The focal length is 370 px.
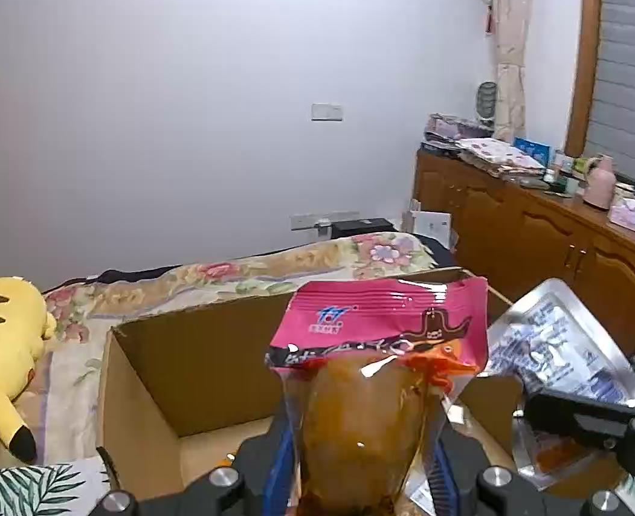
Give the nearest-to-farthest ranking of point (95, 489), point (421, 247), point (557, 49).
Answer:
point (95, 489) → point (421, 247) → point (557, 49)

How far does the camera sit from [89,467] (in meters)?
0.24

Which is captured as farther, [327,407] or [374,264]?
[374,264]

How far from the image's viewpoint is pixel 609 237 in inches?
42.19

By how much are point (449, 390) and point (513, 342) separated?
0.06m

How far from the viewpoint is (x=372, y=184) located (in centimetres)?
216.1

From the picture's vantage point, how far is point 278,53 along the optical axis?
163.8 centimetres

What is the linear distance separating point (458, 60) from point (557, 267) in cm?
143.2

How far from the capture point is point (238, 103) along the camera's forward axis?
66.37 inches

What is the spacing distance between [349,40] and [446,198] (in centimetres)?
102.8

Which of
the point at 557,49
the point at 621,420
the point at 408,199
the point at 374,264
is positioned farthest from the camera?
the point at 408,199

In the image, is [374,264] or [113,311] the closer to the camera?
[113,311]

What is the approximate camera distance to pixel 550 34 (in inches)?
57.56

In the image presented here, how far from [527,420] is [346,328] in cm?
8.7

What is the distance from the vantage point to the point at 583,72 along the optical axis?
1.36 m

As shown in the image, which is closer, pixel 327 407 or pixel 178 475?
pixel 327 407

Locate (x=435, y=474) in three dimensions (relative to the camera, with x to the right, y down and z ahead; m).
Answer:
(0.030, 0.057, 0.082)

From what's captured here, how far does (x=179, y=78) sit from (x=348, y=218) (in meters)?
1.25

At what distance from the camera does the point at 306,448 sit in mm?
95

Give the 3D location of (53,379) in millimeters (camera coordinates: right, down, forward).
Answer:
(-603, 239, 644)

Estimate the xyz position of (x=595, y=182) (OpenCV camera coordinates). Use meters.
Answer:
(1.192, -0.384, 1.275)

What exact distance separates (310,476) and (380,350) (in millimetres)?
43

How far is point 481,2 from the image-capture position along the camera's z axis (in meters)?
1.80
